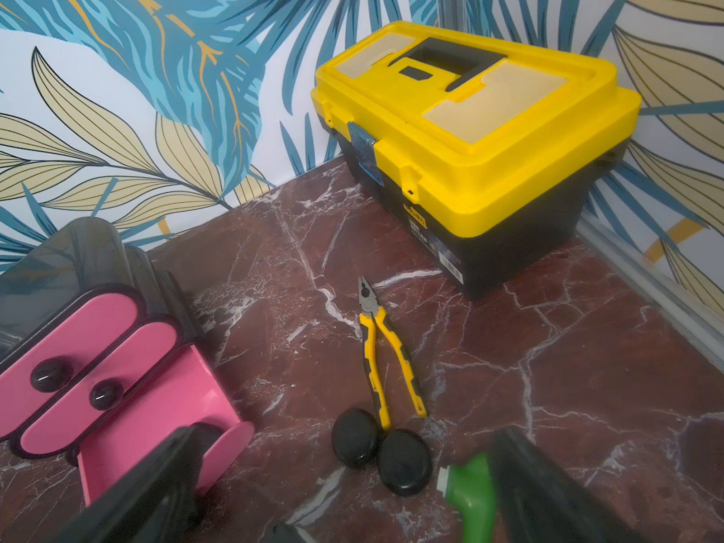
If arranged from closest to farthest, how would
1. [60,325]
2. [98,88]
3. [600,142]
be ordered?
1. [600,142]
2. [60,325]
3. [98,88]

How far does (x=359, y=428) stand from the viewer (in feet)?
0.986

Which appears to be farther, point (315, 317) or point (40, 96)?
point (40, 96)

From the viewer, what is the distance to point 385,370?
34.8cm

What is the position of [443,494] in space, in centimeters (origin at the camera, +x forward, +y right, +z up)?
(25.7, 6.6, -17.0)

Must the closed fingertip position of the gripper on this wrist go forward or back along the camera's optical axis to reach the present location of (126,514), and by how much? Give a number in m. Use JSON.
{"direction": "back", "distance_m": 0.034}

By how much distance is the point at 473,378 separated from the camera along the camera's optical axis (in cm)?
31.7

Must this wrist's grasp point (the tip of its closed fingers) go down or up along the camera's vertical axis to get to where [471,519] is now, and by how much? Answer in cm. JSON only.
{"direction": "down", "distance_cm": 12.8}

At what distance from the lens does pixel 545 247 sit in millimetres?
351

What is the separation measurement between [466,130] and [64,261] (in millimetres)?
452

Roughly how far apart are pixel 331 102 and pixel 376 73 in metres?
0.073

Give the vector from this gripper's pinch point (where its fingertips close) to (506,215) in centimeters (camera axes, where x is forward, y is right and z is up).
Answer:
(15.2, 11.8, 9.1)

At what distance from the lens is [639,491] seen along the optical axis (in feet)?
0.796

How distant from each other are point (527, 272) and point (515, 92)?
183 millimetres

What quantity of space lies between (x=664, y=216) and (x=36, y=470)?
2.769 ft

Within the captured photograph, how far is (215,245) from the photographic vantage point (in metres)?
0.584

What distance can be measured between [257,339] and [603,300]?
16.03 inches

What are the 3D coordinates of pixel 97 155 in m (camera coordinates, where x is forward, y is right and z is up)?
(0.531, -0.492, 0.201)

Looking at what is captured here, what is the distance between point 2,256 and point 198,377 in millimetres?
602

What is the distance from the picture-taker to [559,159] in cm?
23.8

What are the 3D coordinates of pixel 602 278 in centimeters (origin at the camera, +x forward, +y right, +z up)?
(33.7, 25.0, -0.6)

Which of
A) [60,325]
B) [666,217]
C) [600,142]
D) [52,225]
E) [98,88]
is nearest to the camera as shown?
[600,142]

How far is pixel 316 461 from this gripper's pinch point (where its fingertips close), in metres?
0.259

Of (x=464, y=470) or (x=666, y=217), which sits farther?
(x=666, y=217)

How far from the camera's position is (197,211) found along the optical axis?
65.7cm

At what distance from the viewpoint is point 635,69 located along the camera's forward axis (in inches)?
11.91

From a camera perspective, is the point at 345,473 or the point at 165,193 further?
the point at 165,193
